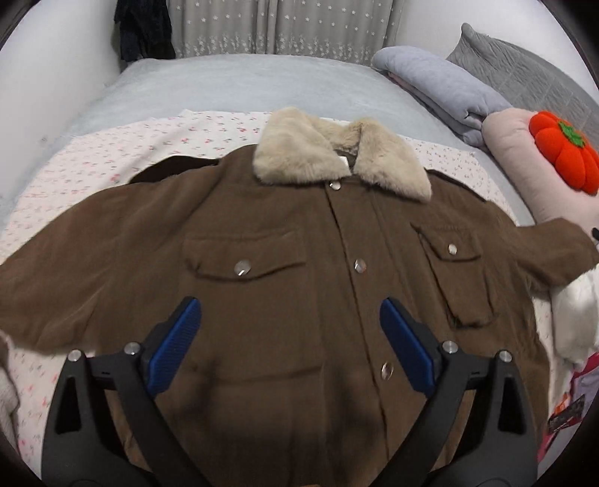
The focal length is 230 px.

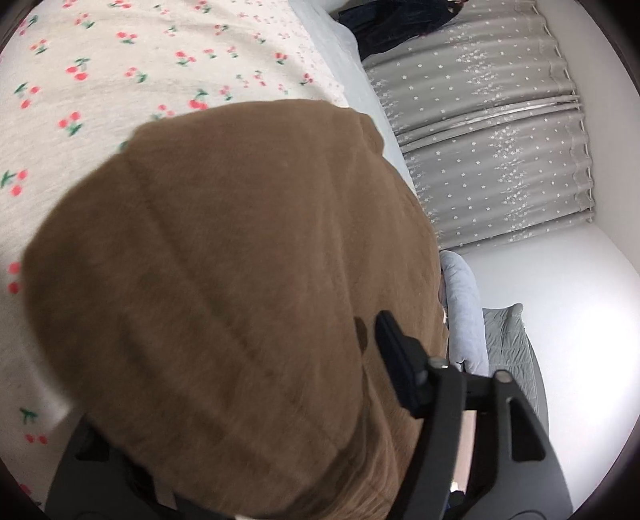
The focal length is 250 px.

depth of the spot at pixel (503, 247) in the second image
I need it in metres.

approximately 2.020 m

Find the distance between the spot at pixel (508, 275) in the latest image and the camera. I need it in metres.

approximately 1.738 m

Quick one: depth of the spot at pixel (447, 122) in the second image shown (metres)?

approximately 1.687 m

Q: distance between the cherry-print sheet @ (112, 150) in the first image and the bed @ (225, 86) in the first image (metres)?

approximately 0.392 m

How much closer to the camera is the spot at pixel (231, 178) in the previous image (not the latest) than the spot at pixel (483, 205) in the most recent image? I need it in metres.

1.662 m

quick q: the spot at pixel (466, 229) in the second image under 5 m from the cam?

yes

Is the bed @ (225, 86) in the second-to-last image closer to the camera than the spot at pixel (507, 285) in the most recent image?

yes

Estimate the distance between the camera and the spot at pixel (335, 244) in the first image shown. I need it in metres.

approximately 0.230 m

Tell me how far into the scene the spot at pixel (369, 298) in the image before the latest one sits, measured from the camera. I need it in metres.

approximately 0.198 m

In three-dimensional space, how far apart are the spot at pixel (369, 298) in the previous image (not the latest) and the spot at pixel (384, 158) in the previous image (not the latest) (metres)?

approximately 0.196 m

